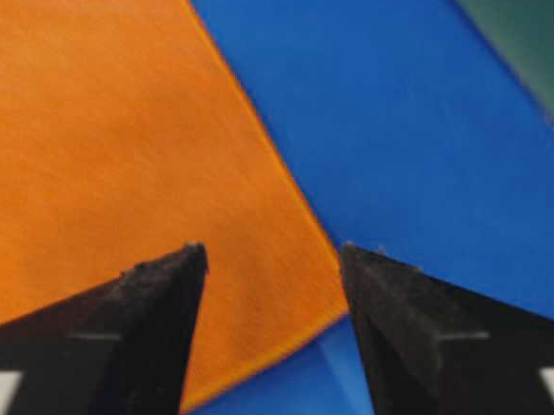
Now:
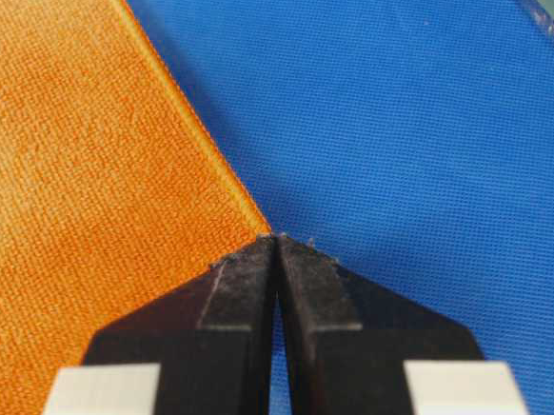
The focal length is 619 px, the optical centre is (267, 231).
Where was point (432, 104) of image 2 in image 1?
[461, 167]
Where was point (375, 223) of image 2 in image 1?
[416, 247]
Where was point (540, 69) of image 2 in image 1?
[540, 148]
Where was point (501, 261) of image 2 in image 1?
[504, 279]
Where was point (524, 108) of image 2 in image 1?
[526, 175]
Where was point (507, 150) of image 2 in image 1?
[513, 204]
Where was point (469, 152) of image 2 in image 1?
[486, 203]
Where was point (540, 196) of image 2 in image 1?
[534, 237]
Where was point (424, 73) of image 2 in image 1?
[456, 145]
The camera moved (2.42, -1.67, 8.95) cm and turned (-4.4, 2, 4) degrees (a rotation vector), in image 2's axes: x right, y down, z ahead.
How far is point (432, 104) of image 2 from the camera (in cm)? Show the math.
In image 1: (461, 167)
Lens distortion: small
With the camera's turn undone = (461, 167) rotated by (4.4, -2, -4) degrees = (433, 107)
Disparity in y = 107 - 104 = 3 px, too small to triangulate
Estimated depth ≈ 22.1 cm
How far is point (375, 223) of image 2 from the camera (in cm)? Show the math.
In image 1: (416, 247)
Lens distortion: small
With the camera's turn undone = (416, 247) rotated by (4.4, -2, -4) degrees = (393, 190)
Disparity in y = 190 - 223 = -33 px
Pixels from centre = 190 - 231 = -41 px
Depth = (focal length * move down - pixels from centre * move ahead) / disparity = (619 * (-1.67) - (-41) * 8.95) / (-33) = (-1033.73 - (-366.95)) / (-33) = -666.78 / (-33) = 20.2 cm
